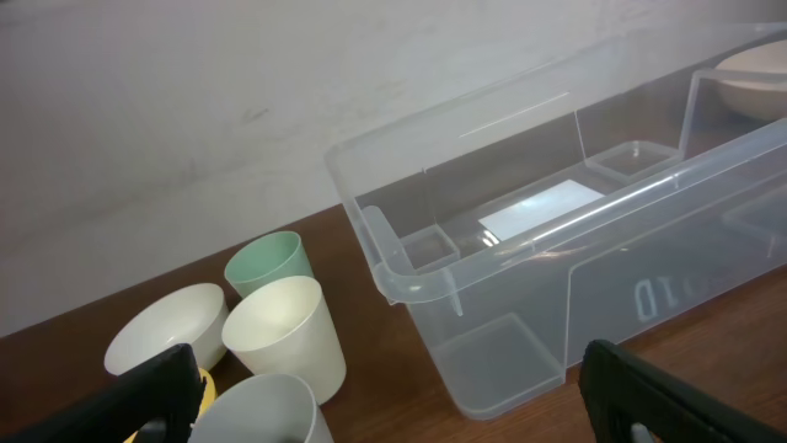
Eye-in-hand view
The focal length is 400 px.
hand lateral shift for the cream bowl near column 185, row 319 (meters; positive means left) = +0.23
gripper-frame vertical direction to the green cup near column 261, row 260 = down
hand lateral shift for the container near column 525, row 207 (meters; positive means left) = -0.15
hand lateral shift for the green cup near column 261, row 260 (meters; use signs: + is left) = +0.13
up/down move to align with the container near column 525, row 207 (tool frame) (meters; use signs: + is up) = -0.11
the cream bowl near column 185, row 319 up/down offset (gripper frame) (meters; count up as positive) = -0.22
